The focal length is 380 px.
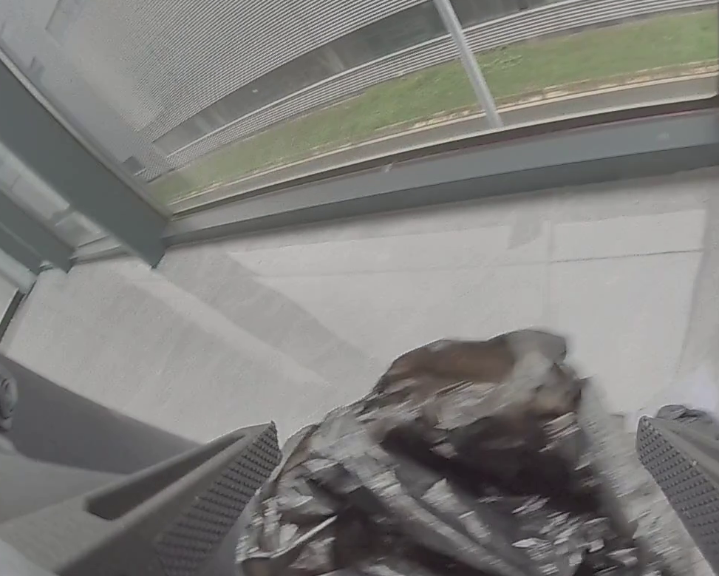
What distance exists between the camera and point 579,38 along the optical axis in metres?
0.343

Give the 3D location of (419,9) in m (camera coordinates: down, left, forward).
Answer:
(-0.335, -0.059, 0.388)

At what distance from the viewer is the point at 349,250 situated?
0.659 m

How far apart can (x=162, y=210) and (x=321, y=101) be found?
766mm

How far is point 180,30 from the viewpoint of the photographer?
527 mm

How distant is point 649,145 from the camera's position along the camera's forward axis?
0.357m

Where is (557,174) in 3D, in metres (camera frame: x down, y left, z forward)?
(-0.147, -0.258, 0.443)

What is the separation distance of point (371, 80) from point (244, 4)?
0.215m

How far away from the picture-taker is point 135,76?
65.2cm

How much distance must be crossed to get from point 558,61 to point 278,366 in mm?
600

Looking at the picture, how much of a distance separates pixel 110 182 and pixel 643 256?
4.112 ft

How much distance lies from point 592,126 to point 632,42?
131mm

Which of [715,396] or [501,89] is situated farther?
[501,89]

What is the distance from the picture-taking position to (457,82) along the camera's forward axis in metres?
0.460

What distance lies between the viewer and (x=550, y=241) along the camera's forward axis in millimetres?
440

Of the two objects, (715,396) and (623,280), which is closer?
(715,396)

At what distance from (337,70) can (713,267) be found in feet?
1.832

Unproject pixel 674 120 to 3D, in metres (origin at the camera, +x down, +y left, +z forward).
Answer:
(-0.207, -0.394, 0.348)

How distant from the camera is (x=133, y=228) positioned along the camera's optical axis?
108.2cm

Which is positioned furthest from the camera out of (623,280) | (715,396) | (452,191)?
(452,191)

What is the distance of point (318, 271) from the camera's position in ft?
2.224

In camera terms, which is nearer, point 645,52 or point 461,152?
point 645,52

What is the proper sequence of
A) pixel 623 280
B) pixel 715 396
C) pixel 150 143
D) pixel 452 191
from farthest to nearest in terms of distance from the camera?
1. pixel 150 143
2. pixel 452 191
3. pixel 623 280
4. pixel 715 396
